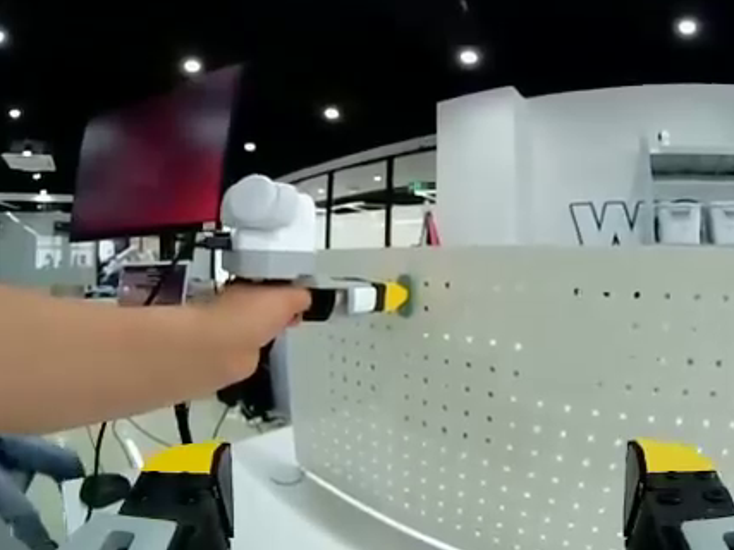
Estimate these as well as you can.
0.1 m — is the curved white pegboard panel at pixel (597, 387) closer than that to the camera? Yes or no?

No.

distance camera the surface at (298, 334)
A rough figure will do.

Estimated at 0.5 m.

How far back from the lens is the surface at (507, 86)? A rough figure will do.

2.5 m or so.

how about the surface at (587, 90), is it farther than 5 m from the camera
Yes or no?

No.

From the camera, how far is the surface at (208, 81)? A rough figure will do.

It's roughly 0.7 m from the lens.

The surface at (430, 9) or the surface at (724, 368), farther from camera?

That would be the surface at (430, 9).

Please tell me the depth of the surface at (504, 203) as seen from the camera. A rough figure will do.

Around 2.5 m.

